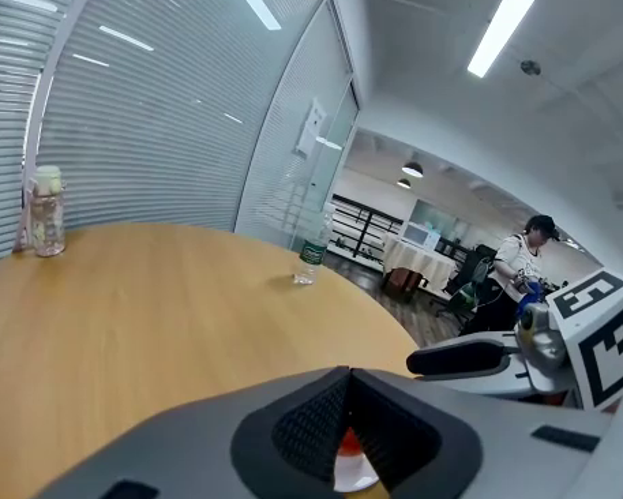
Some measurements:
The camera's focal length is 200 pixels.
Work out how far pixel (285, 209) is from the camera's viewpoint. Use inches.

approx. 80.8 in

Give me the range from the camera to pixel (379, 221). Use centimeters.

approx. 361.1 cm

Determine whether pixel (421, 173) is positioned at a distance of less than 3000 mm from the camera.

no

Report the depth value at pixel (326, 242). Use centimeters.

approx. 54.4 cm

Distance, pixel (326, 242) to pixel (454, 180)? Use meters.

approx. 4.210 m

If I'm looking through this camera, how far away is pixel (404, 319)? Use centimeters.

approx. 205.5 cm

